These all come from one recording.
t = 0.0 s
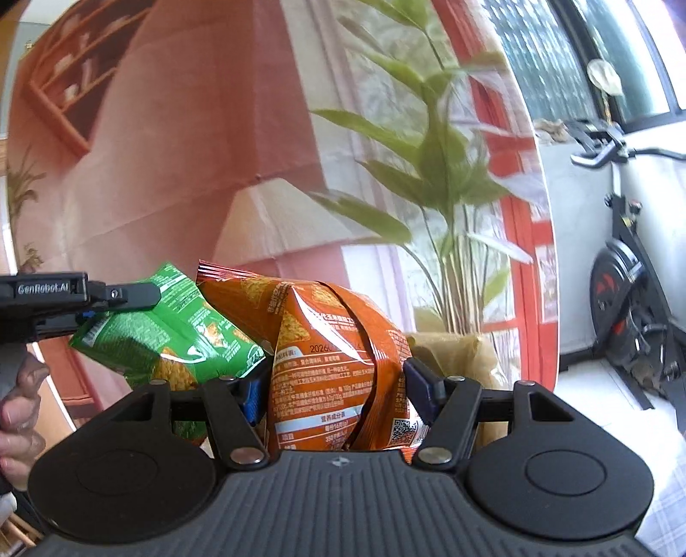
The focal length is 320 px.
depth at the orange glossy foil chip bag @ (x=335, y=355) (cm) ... 11
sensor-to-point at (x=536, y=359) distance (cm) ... 53
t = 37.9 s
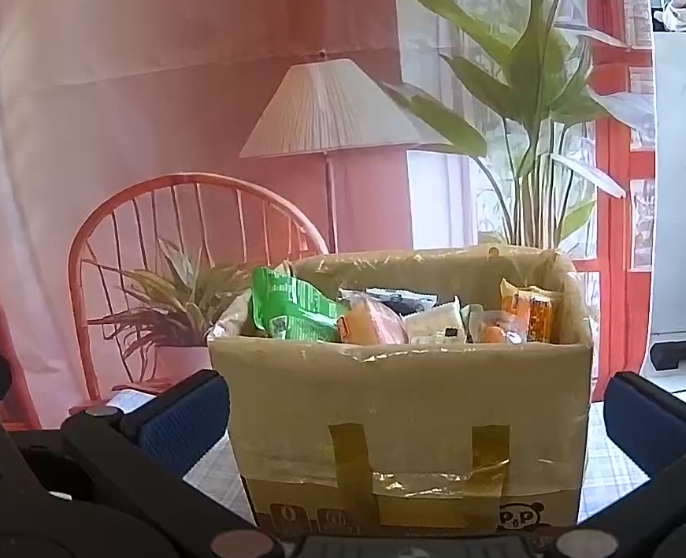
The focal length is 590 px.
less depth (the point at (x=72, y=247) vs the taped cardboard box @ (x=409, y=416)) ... taped cardboard box @ (x=409, y=416)
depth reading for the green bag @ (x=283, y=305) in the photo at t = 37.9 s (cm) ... 52
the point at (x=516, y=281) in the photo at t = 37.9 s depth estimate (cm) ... 58
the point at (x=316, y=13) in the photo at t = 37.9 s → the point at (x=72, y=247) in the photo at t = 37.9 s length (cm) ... 47
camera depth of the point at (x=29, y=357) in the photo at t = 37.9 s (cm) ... 85
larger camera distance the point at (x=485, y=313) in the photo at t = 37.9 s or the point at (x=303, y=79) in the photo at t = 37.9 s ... point at (x=303, y=79) in the photo at t = 37.9 s
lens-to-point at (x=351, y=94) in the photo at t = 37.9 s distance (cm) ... 75
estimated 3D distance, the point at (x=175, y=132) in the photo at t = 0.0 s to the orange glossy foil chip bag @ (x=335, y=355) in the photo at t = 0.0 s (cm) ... 54
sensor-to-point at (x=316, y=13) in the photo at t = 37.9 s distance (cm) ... 71
